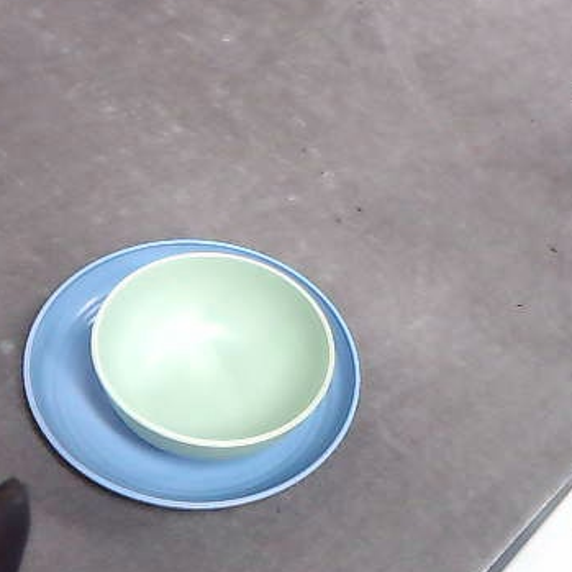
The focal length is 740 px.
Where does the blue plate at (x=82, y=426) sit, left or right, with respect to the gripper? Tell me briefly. Going by the photo, left.
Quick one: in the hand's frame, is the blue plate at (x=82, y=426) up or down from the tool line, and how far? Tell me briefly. Move the gripper 13.8 centimeters down.
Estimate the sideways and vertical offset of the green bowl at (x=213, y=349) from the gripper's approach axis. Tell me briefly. Move 6.1 centimeters to the left and 11.6 centimeters down.
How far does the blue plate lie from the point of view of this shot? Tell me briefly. Roughly 42.8 centimeters.
